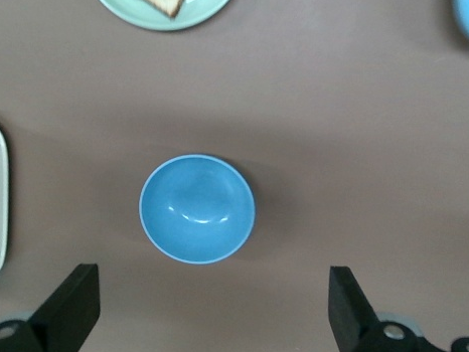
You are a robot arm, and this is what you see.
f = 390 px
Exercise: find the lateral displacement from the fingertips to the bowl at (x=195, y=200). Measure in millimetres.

Left by 48 mm.

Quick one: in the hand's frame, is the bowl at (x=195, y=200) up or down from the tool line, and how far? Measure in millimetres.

Down by 61 mm.

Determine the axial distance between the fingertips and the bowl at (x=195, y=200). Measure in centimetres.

32.9 cm.

